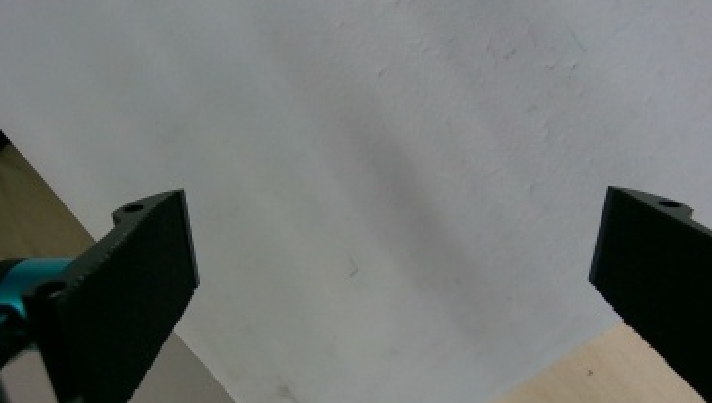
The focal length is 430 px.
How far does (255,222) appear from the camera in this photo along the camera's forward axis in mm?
215

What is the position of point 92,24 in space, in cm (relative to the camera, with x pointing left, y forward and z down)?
(12.7, 20.3, -8.6)

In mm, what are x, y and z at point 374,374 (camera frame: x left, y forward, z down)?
(-10, 226, 93)

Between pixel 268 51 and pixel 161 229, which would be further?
pixel 268 51

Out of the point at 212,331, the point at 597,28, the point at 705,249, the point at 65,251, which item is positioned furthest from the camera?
the point at 65,251

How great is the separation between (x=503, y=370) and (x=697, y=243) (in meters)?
0.172

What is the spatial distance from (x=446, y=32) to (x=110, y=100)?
0.167 metres

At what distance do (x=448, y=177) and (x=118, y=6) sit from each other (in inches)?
7.04

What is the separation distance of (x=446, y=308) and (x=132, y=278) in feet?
0.571

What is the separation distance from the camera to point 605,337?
0.225m

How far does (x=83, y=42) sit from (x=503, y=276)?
0.781 feet

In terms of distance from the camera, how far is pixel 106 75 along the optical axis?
8.12 inches

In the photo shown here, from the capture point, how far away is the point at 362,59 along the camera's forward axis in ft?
0.661

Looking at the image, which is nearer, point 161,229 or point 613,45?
point 161,229

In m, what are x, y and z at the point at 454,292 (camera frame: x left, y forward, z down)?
(-0.050, 0.218, 0.047)

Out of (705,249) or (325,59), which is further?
(325,59)

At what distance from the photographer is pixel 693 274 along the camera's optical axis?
7.5cm

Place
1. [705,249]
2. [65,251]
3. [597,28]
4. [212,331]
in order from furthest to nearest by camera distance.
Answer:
[65,251] > [212,331] > [597,28] > [705,249]

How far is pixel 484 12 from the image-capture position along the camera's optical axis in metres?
0.197

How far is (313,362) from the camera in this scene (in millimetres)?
226

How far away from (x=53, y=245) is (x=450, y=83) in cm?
34.7

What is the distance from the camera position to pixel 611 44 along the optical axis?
0.647 ft

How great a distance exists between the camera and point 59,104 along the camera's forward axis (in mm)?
209
